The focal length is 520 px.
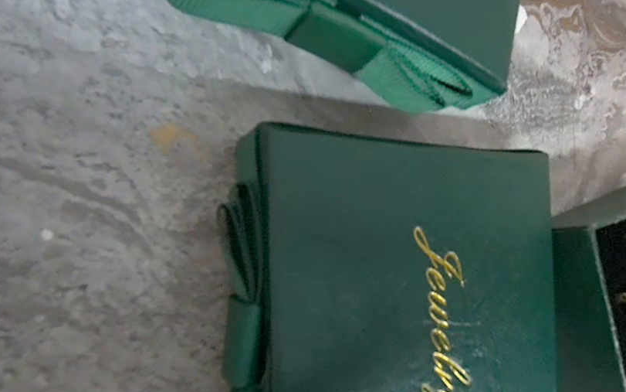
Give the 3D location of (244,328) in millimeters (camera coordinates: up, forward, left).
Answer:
(-25, 113, 12)

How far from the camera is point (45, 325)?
11.8cm

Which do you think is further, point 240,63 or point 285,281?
point 240,63

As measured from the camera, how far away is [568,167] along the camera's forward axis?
0.558 ft

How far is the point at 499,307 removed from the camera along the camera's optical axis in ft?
0.424

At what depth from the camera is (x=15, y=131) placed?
0.120 meters

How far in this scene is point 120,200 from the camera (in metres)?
0.124

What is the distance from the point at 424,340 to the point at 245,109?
67 mm

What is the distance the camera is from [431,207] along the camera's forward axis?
125mm

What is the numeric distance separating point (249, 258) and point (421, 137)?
0.205ft

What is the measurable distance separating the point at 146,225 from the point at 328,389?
0.050 meters

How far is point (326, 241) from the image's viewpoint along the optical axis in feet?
0.380

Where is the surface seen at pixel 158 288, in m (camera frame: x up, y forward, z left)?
(-0.019, 0.125, 0.030)

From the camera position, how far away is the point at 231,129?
0.133m

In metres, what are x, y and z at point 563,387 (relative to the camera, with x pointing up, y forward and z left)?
(-0.056, 0.145, -0.077)

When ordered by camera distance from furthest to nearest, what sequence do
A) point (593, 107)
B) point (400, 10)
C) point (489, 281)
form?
point (593, 107)
point (489, 281)
point (400, 10)

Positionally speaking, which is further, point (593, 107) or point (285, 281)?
point (593, 107)

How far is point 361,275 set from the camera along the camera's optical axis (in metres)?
0.117

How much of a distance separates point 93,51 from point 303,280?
0.061 m

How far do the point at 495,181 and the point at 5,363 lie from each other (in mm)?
108

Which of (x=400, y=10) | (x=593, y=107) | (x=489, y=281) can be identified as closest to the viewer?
(x=400, y=10)

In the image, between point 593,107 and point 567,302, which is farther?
point 593,107

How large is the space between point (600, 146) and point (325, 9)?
126 millimetres
